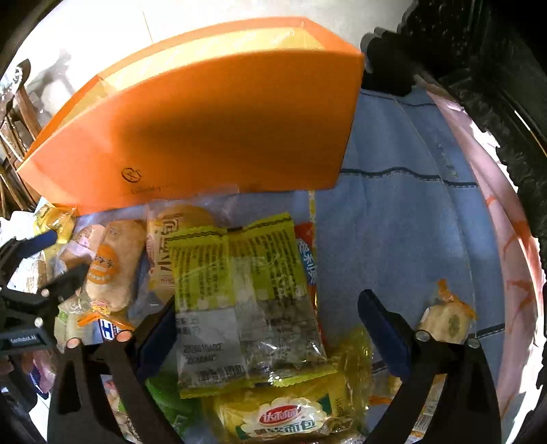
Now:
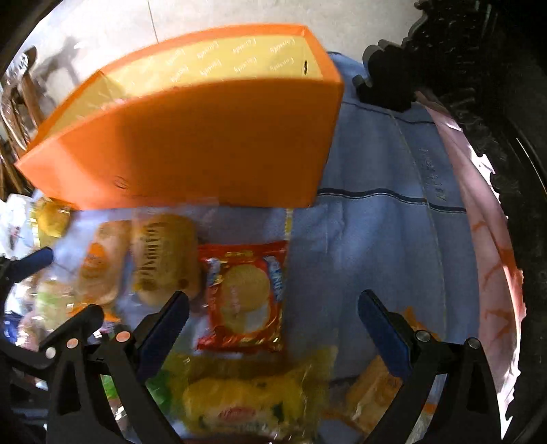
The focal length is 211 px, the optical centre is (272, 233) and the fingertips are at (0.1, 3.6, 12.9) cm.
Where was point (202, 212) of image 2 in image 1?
[221, 201]
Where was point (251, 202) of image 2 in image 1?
[272, 187]
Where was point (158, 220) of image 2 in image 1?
[174, 211]
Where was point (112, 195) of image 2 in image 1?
[121, 191]
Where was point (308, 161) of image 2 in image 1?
[329, 137]
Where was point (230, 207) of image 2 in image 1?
[250, 194]
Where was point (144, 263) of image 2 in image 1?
[160, 257]
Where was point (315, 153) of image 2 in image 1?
[336, 129]
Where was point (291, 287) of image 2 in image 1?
[322, 268]
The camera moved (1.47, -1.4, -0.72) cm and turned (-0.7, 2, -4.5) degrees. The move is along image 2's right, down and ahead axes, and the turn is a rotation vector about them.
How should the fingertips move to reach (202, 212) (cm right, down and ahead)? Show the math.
Match in image 1: (221, 201)
Lens distortion: small
With the camera's turn undone = (221, 201) rotated by (0.7, -2, 4.5) degrees = (216, 194)
Shift in y = 194 - 212 = -18 px
Pixels from centre = 194 - 233 = -39 px
Depth = (focal length × move down - pixels from centre × move ahead) / shift = (211 × (-1.4) - (-39) × (-0.72)) / (-18) = (-295.4 - 28.08) / (-18) = -323.48 / (-18) = 18.0 cm
Right of the camera ≈ -6.2 cm
Down from the camera ≈ -1.9 cm
From the fingertips = (right, down, depth) - fingertips = (-6.2, -1.9, 18.0) - (0.1, 3.6, 12.9) = (-6.3, -5.5, 5.1) cm
Is that point where the fingertips would close? no
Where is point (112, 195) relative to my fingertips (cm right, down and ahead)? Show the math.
Match in image 1: (121, 191)
Lens distortion: too large to triangulate
Estimated depth ≈ 15.8 cm
Right of the camera ≈ -15.5 cm
Down from the camera ≈ -3.7 cm
From the fingertips = (right, down, depth) - fingertips = (-15.5, -3.7, 15.8) - (0.1, 3.6, 12.9) = (-15.6, -7.3, 2.9) cm
Is that point where the fingertips would close? no
